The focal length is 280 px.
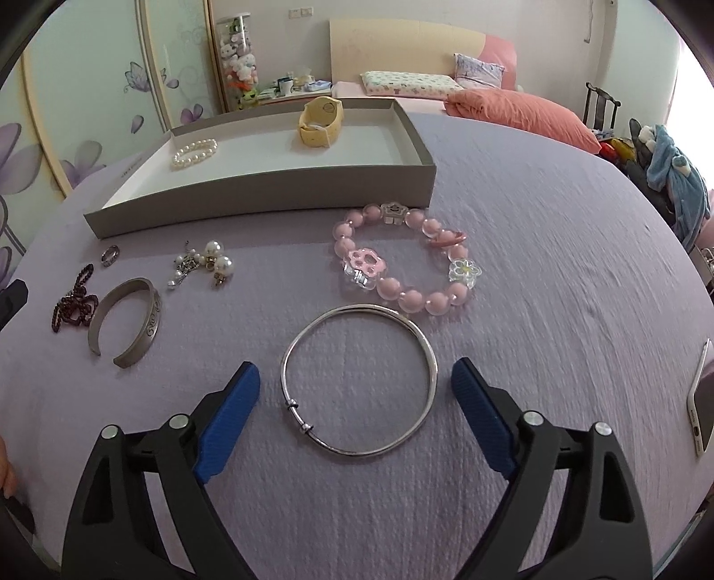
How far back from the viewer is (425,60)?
1472 millimetres

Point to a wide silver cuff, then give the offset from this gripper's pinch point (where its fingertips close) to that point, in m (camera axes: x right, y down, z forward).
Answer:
[125, 321], offset (-0.154, -0.016, 0.004)

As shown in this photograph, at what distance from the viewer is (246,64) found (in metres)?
1.329

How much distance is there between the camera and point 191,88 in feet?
3.824

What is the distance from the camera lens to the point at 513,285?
14.8cm

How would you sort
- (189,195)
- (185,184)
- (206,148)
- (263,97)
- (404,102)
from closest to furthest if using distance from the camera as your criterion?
1. (189,195)
2. (185,184)
3. (206,148)
4. (404,102)
5. (263,97)

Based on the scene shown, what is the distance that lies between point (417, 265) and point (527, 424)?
0.110m

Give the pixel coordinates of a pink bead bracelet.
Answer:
(404, 258)

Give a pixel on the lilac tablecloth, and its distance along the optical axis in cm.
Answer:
(536,223), 18.6 cm

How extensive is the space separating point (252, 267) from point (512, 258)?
166mm

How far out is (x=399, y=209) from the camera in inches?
7.03

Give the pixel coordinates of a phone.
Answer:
[703,402]

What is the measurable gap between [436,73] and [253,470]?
2.341 meters

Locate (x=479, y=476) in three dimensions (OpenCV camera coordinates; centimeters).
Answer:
(5.1, 7.9, 8.8)

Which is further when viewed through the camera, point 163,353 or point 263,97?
point 263,97

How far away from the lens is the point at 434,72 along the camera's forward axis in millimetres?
1538

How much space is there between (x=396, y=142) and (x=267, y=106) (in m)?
0.181

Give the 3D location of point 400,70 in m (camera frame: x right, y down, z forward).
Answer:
(0.327, -1.625, 1.543)

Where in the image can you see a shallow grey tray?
(268,187)

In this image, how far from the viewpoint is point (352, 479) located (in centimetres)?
9.1

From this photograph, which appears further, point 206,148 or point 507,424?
point 206,148

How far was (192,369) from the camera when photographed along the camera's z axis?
118mm

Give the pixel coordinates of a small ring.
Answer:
(110, 255)
